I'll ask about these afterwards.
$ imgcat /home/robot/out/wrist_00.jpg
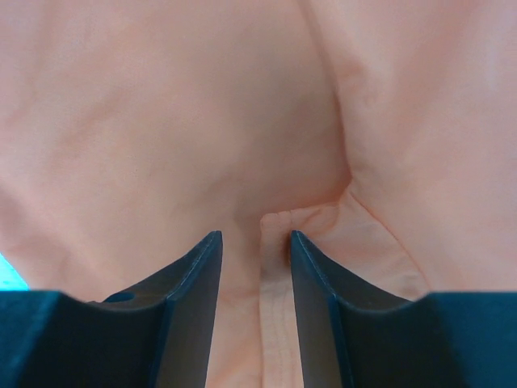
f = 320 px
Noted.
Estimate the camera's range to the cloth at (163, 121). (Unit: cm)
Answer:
16.0 centimeters
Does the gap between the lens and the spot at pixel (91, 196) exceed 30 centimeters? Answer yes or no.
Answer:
No
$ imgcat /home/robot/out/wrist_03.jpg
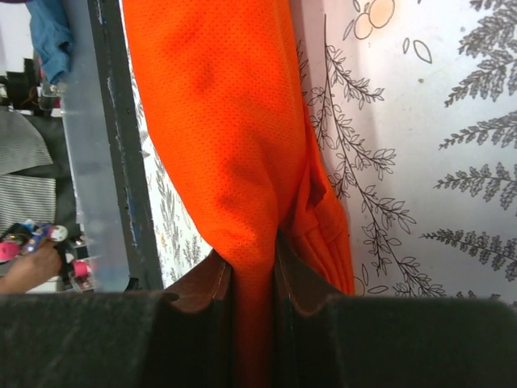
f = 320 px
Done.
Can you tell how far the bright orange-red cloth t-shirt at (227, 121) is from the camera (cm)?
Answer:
10.3 centimeters
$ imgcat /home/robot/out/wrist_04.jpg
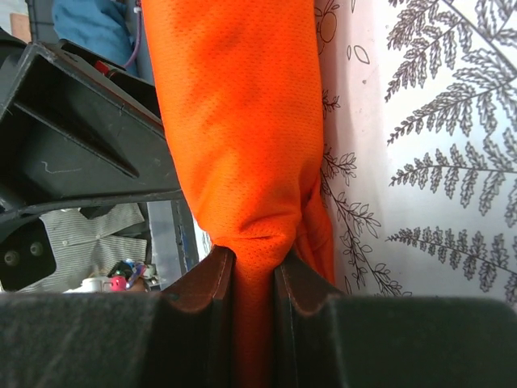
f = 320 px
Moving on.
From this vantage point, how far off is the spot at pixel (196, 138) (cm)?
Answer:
10.7 centimeters
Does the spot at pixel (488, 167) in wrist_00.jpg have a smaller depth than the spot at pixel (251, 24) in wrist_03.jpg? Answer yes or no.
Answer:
No
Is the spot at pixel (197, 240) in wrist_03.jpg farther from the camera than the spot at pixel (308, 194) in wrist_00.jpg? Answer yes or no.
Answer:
Yes
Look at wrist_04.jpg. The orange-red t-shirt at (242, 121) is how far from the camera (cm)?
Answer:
10.4 centimeters
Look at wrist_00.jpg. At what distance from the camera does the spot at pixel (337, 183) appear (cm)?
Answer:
16.4 centimeters
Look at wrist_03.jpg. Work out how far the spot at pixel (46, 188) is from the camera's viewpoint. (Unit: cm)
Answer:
84.0 centimeters
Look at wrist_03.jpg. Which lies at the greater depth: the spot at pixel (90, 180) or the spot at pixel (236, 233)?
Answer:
The spot at pixel (90, 180)
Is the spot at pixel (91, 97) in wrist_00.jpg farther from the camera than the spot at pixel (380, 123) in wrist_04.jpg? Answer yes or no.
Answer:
Yes
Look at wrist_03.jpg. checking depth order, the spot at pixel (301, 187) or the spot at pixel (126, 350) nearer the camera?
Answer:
The spot at pixel (126, 350)
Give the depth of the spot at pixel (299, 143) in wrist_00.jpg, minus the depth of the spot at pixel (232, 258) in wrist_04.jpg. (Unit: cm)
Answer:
5.3 centimeters
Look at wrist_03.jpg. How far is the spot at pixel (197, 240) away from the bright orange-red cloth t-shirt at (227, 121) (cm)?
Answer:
16.4 centimeters
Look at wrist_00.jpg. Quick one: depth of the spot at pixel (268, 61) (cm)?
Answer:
14.7 centimeters
